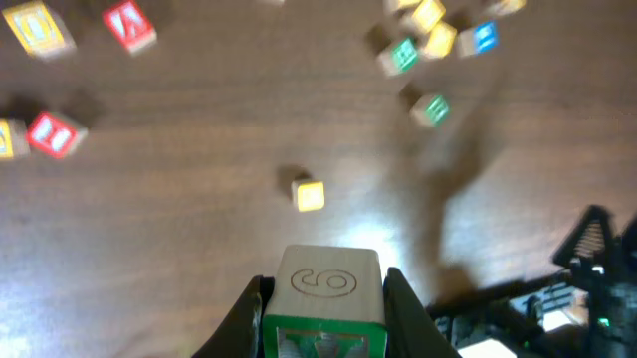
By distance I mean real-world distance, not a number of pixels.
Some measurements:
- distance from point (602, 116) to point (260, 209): 62 cm
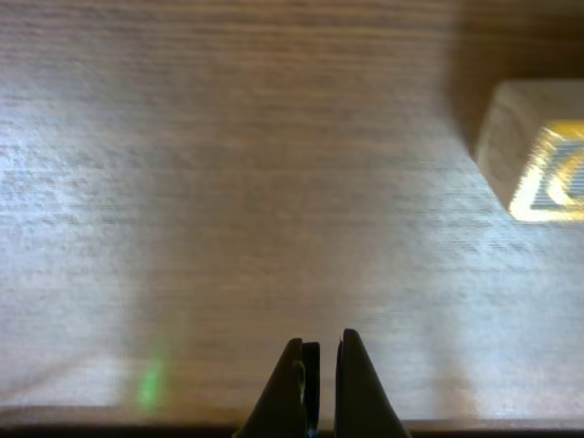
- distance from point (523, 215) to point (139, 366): 20 cm
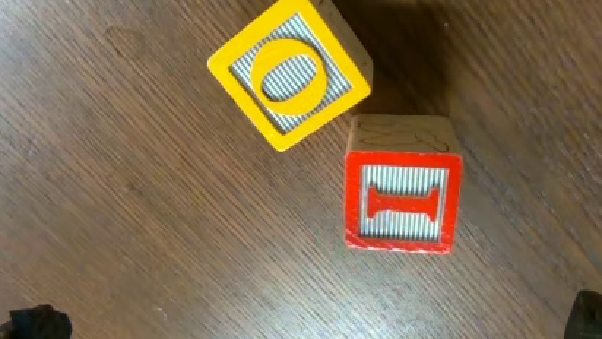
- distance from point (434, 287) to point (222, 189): 8 cm
